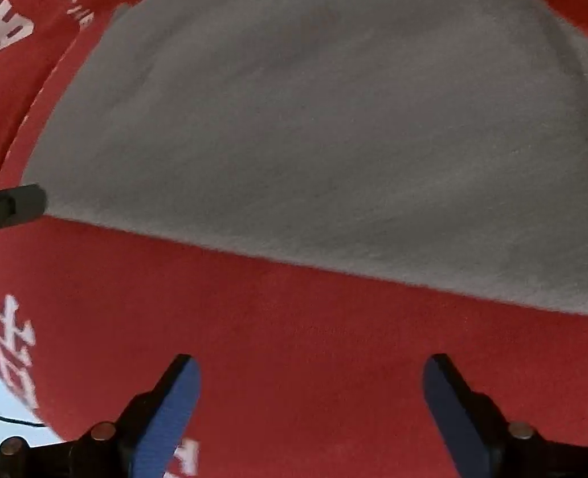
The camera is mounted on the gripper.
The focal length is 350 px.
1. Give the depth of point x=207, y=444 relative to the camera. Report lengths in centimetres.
Somewhere near 18.0cm.
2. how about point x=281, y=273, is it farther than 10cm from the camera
Yes.
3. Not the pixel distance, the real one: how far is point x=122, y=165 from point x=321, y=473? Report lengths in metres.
The distance is about 0.240m.
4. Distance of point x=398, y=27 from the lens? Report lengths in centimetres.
Maybe 21.5cm.
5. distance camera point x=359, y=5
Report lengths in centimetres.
Depth: 22.6cm.
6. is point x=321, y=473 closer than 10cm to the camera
No.
